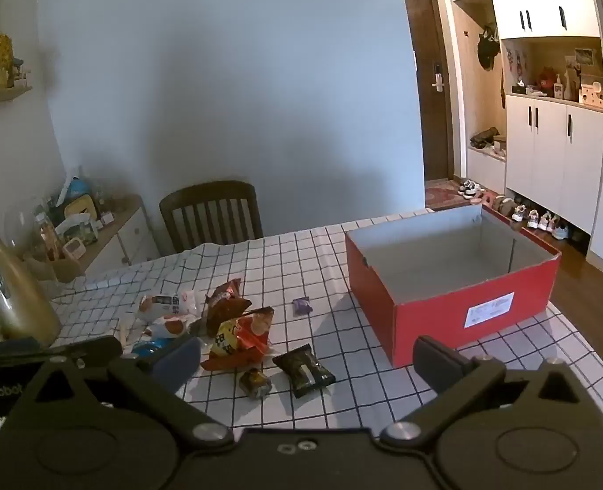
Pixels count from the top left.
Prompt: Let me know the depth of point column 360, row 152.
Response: 53.8 inches

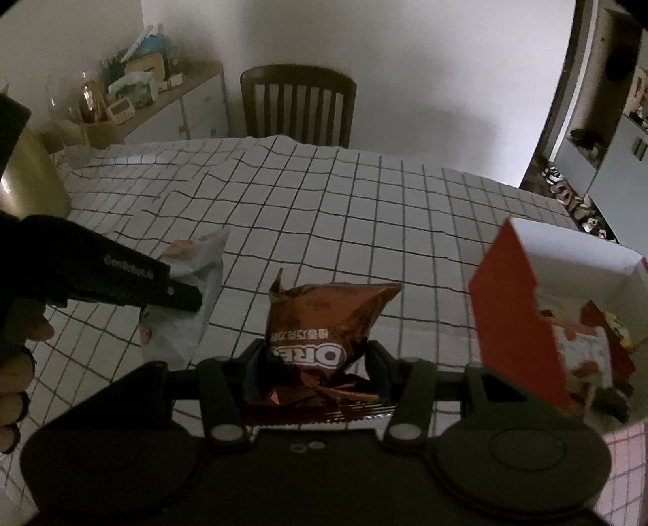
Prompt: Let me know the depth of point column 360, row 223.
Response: 15.1 inches

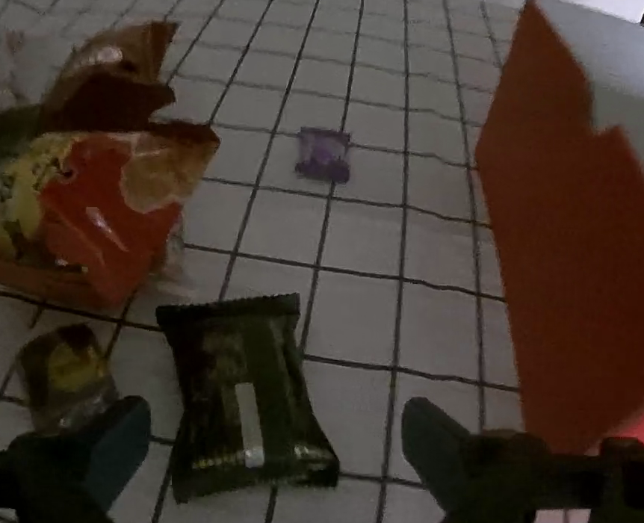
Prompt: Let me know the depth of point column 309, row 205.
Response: 10.9 inches

